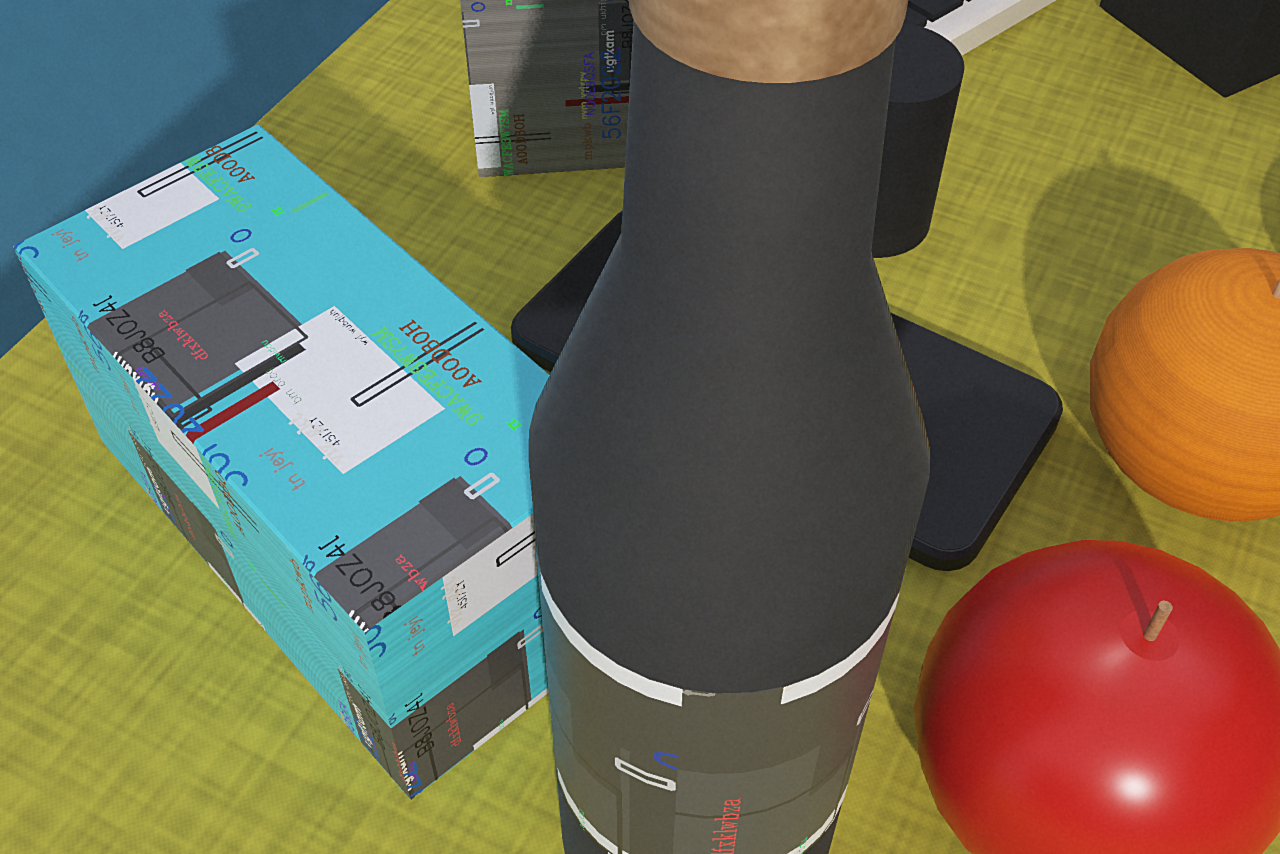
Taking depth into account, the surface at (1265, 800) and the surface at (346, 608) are 0.176 meters apart.
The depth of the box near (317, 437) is 0.294 meters.
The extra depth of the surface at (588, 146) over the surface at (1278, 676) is 0.179 meters.
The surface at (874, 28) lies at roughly 0.143 meters from the camera.
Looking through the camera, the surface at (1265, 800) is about 0.265 meters away.
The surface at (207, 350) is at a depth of 0.309 meters.
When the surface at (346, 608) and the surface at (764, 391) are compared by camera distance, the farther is the surface at (346, 608).
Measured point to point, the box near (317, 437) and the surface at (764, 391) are 0.144 meters apart.
